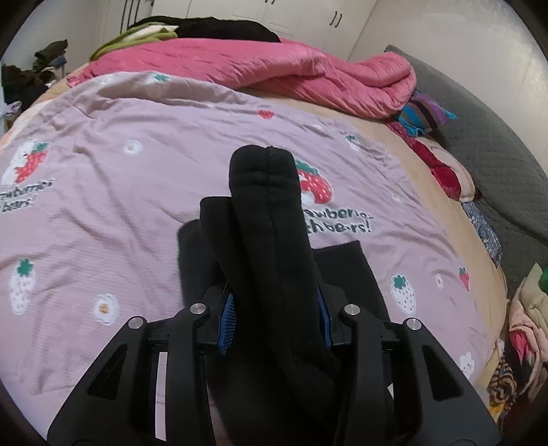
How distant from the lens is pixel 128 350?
1.88 inches

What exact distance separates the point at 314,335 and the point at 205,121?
0.44 m

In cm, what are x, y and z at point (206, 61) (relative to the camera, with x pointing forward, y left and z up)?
(46.1, 19.4, 45.3)

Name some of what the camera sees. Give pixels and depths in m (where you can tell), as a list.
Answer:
- lilac strawberry-print sheet [136, 205]: 0.235 m
- grey headboard [496, 144]
- pink quilt [274, 65]: 0.557 m
- small black garment [267, 219]: 0.088 m

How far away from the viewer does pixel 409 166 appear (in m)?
0.72

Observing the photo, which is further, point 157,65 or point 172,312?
point 157,65

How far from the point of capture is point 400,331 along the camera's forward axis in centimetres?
6.3

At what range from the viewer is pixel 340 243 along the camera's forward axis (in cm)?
31.6

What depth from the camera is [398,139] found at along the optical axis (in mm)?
931

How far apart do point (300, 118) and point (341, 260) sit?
0.46 metres

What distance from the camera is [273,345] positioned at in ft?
0.24

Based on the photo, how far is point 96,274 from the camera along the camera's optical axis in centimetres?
17.0

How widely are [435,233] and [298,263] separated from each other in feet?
1.68

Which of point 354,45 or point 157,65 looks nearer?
point 157,65

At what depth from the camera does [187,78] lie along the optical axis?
399 mm

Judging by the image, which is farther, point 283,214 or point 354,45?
point 354,45

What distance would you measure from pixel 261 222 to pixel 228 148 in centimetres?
32.1

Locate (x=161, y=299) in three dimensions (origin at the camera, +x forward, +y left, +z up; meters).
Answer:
(0.192, 0.120, -0.087)
